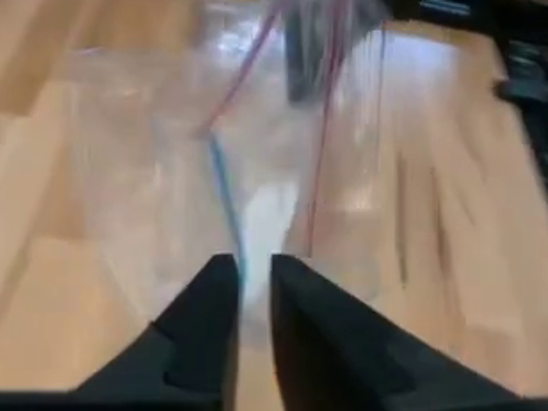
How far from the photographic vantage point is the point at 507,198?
1.753ft

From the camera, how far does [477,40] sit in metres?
0.69

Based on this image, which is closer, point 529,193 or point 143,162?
point 143,162

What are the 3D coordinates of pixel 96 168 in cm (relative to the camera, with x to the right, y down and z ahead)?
(-13.9, -2.9, 43.6)

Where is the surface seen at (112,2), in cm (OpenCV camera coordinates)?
(-16.8, -21.2, 57.6)

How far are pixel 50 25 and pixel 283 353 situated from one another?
0.54 m

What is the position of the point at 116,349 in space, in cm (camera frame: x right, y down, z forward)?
(-9.9, 9.0, 35.1)

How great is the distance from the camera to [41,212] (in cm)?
39.7

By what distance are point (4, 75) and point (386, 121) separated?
0.35m

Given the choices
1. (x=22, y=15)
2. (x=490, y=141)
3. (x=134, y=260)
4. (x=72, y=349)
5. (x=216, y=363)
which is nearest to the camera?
(x=216, y=363)

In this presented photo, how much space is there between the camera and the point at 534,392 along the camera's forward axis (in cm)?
41.5

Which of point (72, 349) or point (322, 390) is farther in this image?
point (72, 349)

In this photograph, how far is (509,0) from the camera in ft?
0.81

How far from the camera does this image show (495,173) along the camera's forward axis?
55.1cm

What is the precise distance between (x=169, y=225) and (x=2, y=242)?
11.9 centimetres

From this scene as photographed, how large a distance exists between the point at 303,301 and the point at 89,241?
336mm

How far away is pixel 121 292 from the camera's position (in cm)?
37.7

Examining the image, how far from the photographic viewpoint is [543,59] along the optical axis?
707mm

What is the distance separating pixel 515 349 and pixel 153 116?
327mm

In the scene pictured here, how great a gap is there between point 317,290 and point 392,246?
0.39 metres

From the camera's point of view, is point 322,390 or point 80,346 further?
point 80,346

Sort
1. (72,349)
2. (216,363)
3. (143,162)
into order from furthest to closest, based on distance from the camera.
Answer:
(143,162), (72,349), (216,363)

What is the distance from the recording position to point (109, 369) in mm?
63
